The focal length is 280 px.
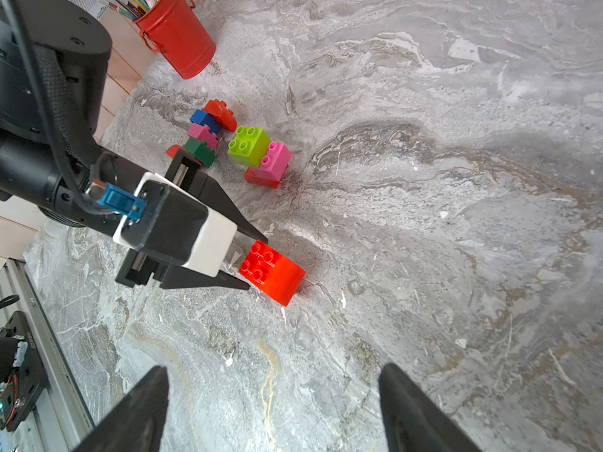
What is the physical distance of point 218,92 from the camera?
0.458 meters

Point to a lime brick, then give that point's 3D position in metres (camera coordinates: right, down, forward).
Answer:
(249,145), at (-0.053, -0.074, 0.270)

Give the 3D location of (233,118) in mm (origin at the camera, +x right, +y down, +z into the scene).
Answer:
(-99, -145, 390)

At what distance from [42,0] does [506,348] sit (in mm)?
322

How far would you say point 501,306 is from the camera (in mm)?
193

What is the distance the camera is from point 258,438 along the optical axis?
0.717 feet

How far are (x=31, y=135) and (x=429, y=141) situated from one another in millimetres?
299

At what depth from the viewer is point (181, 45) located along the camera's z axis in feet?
1.565

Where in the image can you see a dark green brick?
(201, 149)

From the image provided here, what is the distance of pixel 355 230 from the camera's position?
25.5 cm

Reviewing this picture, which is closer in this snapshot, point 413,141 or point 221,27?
point 413,141

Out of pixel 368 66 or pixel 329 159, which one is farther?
pixel 368 66

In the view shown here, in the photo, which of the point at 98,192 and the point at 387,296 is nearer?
the point at 98,192

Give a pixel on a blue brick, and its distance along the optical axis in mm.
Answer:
[204, 119], 385 mm

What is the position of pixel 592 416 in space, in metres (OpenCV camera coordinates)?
(0.149, 0.092, 0.160)

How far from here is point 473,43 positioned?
0.923 feet

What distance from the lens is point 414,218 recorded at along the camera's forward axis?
0.238m

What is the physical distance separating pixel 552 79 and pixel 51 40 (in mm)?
341

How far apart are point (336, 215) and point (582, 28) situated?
0.237 m

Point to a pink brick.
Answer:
(274, 160)

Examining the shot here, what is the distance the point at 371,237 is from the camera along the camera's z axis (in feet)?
0.808
